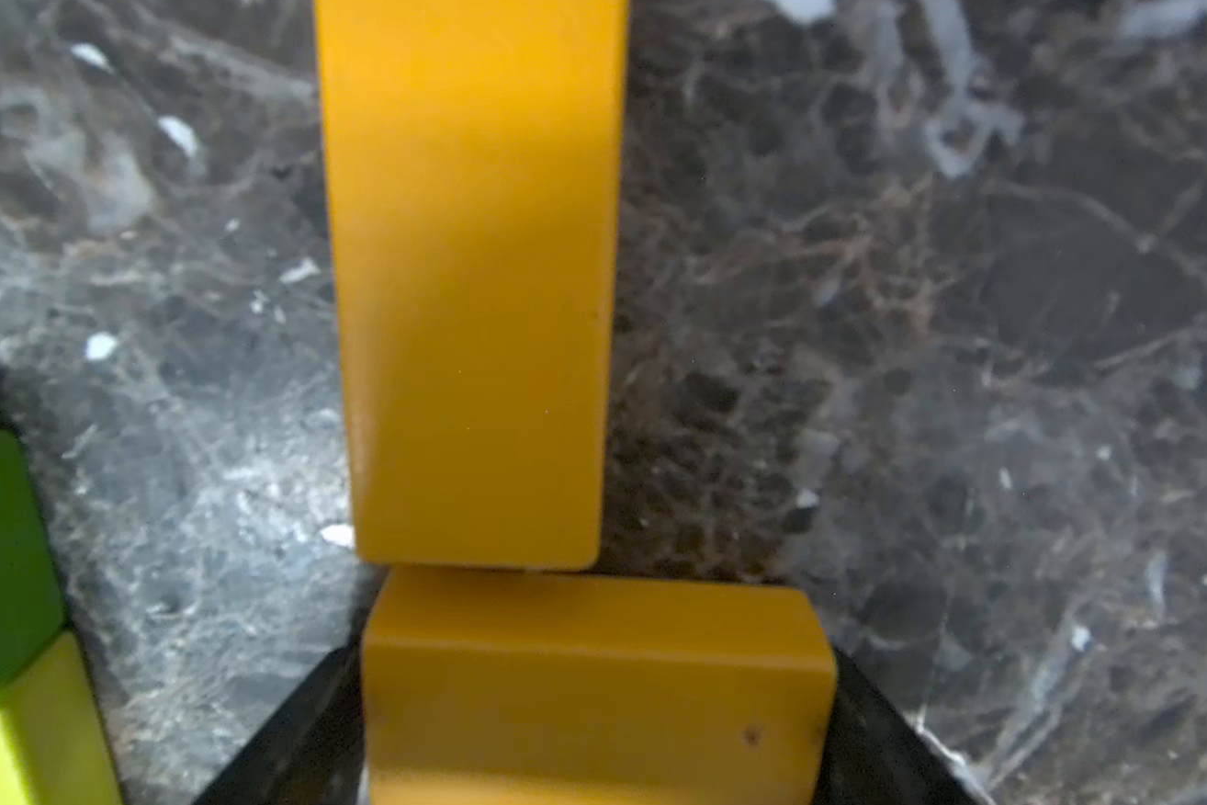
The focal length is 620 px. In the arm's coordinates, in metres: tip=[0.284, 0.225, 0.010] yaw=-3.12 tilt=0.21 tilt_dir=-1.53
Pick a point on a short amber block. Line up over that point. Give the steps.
Short amber block: at (593, 744)
Where the gripper would land: (582, 665)
Gap right in the image ≈ 0.002 m
Gap up in the image ≈ 0.003 m
Image right, in the arm's axes = (cos(yaw), sin(yaw)) = (cos(-3.12), sin(-3.12)) = (-1.000, -0.022)
Image up, in the arm's axes = (-sin(yaw), cos(yaw)) = (0.022, -1.000)
Move = gap right · image right + gap up · image up = 0.002 · (-1.000, -0.022) + 0.003 · (0.022, -1.000) = (-0.002, -0.003) m
Target = tip + move = (0.284, 0.225) + (-0.002, -0.003) = (0.282, 0.222) m
Length of the move = √((-0.002)² + (-0.003)²) = 0.004 m
Lined up already (within 0.02 m)? 0.004 < 0.02, so yes
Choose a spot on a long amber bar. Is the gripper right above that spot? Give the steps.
Long amber bar: at (468, 182)
Where the gripper would land: (582, 665)
Gap right in the image ≈ -0.012 m
Gap up in the image ≈ 0.069 m
Image right, in the arm's axes = (cos(yaw), sin(yaw)) = (cos(-3.12), sin(-3.12)) = (-1.000, -0.022)
Image up, in the arm's axes = (-sin(yaw), cos(yaw)) = (0.022, -1.000)
Move = gap right · image right + gap up · image up = -0.012 · (-1.000, -0.022) + 0.069 · (0.022, -1.000) = (0.014, -0.069) m
Target = tip + move = (0.284, 0.225) + (0.014, -0.069) = (0.298, 0.156) m
Length of the move = √(0.014² + (-0.069)²) = 0.070 m
Lined up (within 0.02 m)? 0.070 ≥ 0.02, so no
